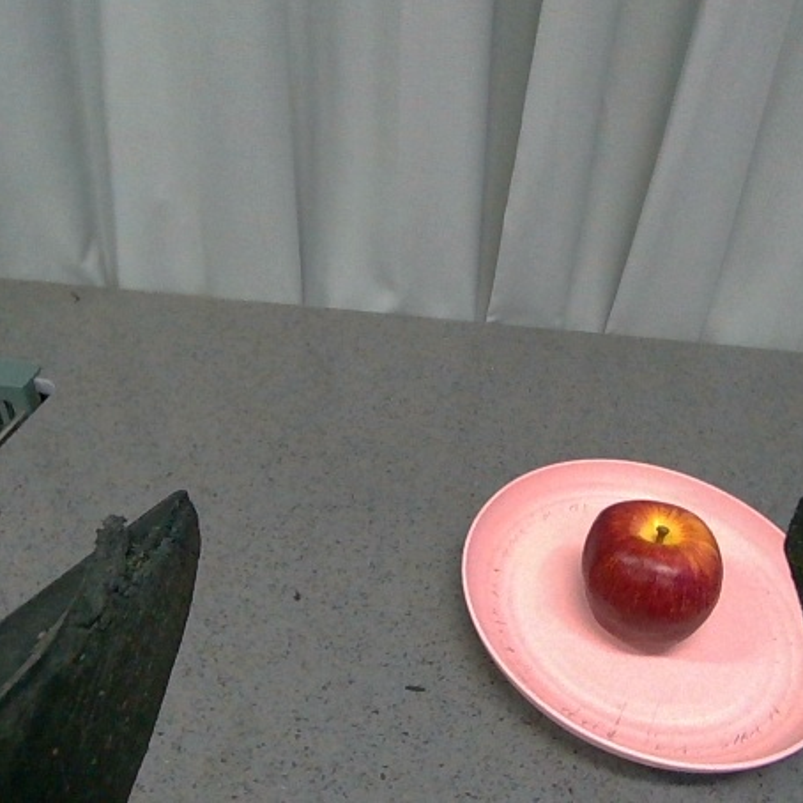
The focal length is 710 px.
To reach the plate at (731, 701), how far do I go left or right, up or down, forward or back?
My fingers reach the plate once I move 0.163m right, 0.281m down and 0.173m forward.
To reach the apple, how far do I go left or right, up or down, forward or back?
My fingers reach the apple once I move 0.117m right, 0.205m down and 0.209m forward.
